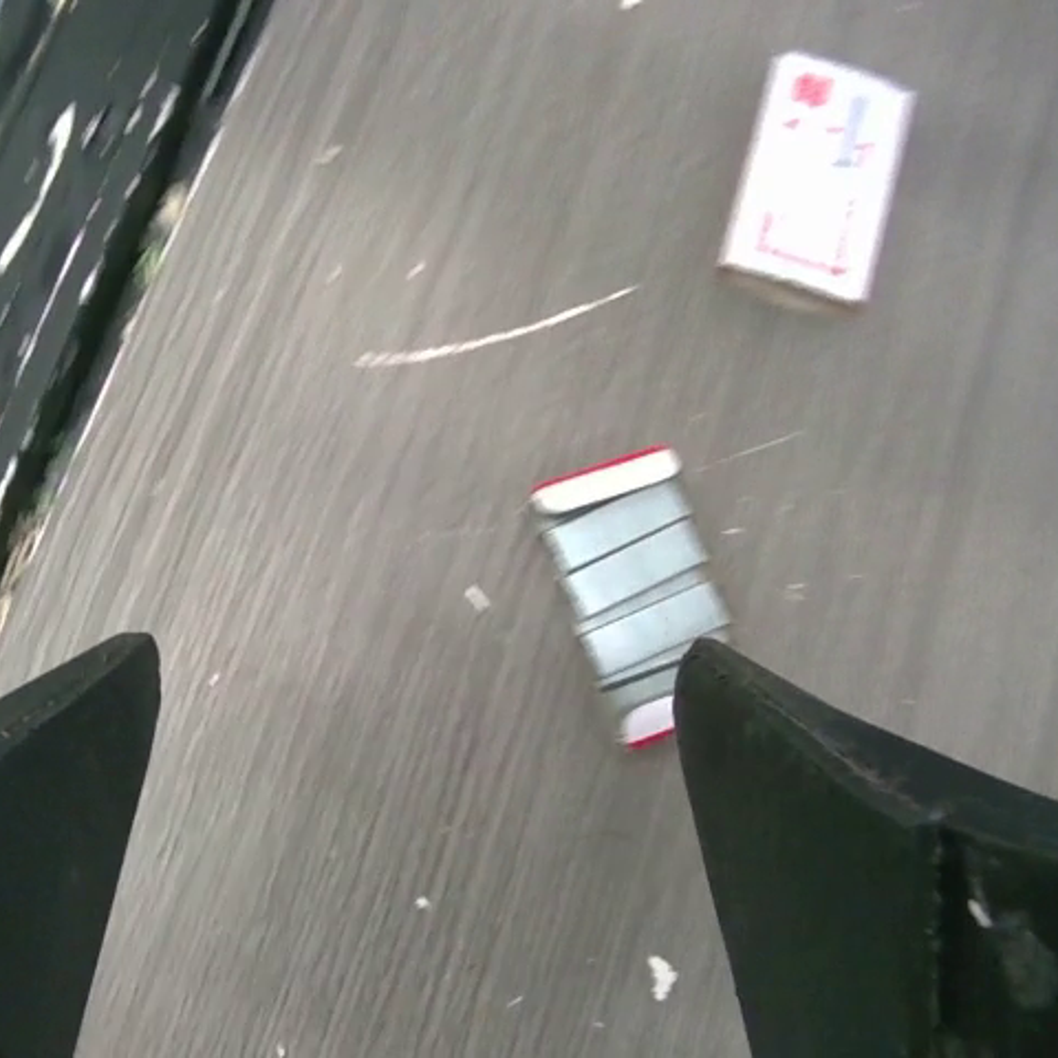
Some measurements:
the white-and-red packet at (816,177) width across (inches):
1.6
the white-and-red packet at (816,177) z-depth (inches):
10.4
